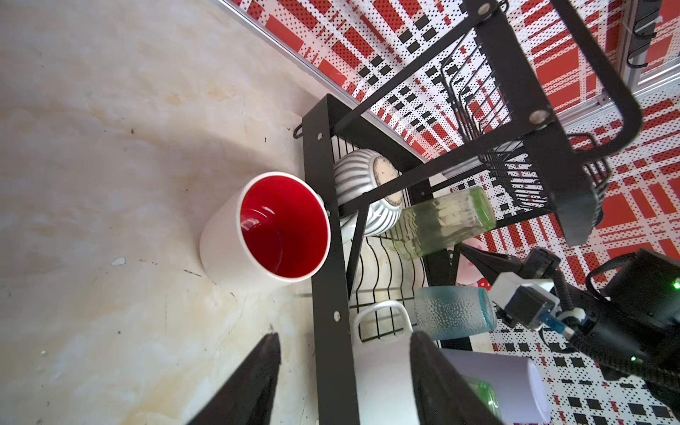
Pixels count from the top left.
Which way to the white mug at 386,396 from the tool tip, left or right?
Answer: Right.
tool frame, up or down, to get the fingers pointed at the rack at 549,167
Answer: Up.
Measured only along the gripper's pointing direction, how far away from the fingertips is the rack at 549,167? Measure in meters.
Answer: About 0.074 meters.
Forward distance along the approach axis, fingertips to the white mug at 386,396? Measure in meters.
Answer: About 0.051 meters.
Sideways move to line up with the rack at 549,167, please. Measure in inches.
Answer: 4.8 inches right.
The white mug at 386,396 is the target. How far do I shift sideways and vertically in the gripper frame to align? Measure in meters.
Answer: 0.036 meters right / 0.134 meters down.
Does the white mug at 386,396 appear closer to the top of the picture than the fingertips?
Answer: No.
